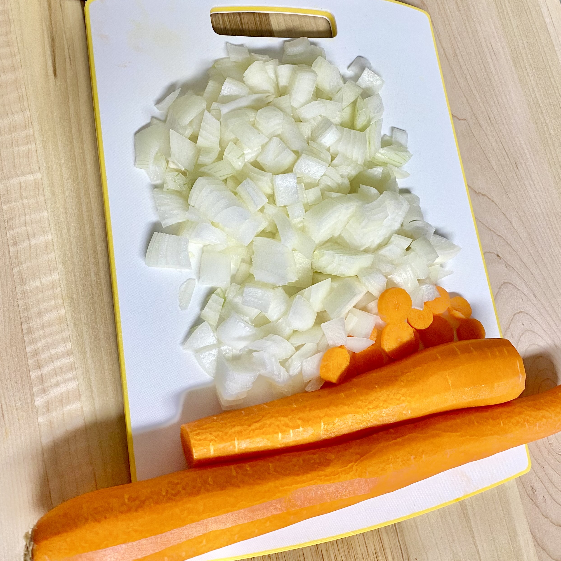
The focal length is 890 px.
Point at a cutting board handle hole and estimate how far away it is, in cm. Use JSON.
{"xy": [274, 23], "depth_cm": 56.0}
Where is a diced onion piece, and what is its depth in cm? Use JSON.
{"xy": [375, 221], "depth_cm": 50.6}
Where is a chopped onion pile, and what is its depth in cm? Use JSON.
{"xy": [285, 215], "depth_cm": 50.3}
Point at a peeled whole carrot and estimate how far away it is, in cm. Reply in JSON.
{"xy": [273, 491], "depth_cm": 44.5}
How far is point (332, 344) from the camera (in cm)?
49.3
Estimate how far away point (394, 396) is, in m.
0.477
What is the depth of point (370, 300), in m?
0.511
